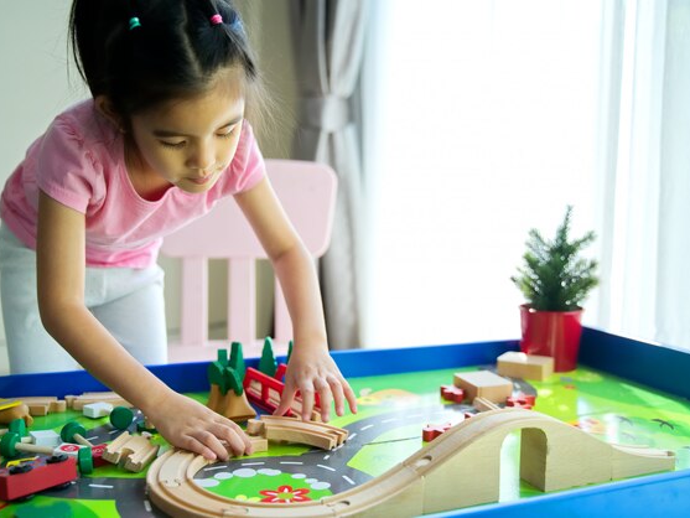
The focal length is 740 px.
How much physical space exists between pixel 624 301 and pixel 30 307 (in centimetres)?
93

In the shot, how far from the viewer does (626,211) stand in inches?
48.1

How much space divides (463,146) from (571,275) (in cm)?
67

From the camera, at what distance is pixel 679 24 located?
110cm

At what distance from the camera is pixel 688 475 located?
56cm

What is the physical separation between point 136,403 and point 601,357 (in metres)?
0.63

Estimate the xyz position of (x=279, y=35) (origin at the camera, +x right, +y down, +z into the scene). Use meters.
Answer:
(-0.20, -0.67, 2.23)

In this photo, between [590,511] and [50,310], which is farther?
[50,310]

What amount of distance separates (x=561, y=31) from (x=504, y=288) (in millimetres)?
511

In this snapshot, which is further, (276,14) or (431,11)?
(276,14)

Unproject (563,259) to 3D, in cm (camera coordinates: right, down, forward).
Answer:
(30, 0, 104)

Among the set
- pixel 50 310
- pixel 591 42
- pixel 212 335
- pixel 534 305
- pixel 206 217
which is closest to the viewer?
pixel 50 310

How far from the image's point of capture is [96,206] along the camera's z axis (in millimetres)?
869

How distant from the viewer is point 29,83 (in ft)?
6.12

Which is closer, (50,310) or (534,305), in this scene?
(50,310)

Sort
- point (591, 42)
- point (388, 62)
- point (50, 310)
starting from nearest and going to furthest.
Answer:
point (50, 310) < point (591, 42) < point (388, 62)

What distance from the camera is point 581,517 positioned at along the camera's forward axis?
0.53m

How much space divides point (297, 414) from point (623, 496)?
1.13 ft

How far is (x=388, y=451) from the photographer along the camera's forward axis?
0.69 metres

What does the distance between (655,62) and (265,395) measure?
2.61 ft

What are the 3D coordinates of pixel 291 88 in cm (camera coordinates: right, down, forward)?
(-16, -51, 223)

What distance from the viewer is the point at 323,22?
2056 millimetres

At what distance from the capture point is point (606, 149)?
1.25 m
